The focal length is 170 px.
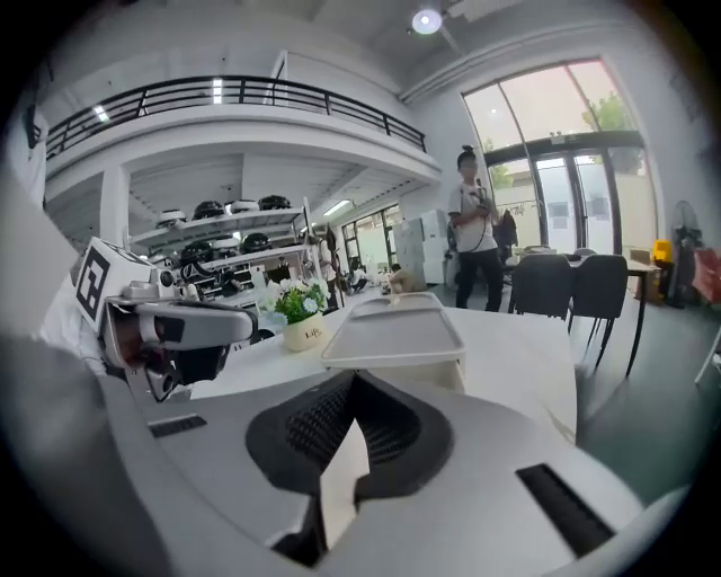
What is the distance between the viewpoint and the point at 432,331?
0.24 metres

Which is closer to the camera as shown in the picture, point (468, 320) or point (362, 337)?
point (362, 337)

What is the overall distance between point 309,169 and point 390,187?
2.50m

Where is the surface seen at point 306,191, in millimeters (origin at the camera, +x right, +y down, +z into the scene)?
(-1210, -2227, 3581)

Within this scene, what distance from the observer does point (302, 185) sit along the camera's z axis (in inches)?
127.92

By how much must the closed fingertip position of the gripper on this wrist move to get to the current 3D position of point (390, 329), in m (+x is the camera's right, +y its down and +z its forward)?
(0.059, 0.019, 0.172)

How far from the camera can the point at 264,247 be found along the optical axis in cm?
169.0

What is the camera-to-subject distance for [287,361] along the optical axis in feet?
1.24

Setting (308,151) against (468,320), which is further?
(308,151)

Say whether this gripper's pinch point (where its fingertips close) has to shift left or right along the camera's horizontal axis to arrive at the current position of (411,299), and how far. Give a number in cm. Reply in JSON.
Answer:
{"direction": "right", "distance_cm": 13.1}

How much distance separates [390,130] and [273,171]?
8.006ft

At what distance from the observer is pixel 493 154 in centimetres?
245.0

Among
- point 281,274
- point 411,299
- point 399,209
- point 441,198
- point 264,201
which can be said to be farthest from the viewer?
point 399,209

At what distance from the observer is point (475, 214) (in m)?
1.25

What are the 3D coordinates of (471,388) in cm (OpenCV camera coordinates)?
(16.5, 14.9, 20.2)

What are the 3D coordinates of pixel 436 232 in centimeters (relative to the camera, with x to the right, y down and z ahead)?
(174.6, -121.7, 355.9)

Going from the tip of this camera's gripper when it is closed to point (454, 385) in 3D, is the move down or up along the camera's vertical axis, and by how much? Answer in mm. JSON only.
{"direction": "down", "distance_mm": 72}

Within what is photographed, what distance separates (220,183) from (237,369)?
11.393 ft

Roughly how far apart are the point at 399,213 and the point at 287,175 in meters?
3.24

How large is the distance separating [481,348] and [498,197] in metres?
4.10

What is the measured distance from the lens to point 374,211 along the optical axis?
5.45m

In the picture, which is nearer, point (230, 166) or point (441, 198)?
point (230, 166)

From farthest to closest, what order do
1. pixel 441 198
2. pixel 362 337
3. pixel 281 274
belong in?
pixel 441 198, pixel 281 274, pixel 362 337

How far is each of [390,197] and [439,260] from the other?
245.6cm

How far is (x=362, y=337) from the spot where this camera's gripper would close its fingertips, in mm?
169

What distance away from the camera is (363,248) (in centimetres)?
632.6

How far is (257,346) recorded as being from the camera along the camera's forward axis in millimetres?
483
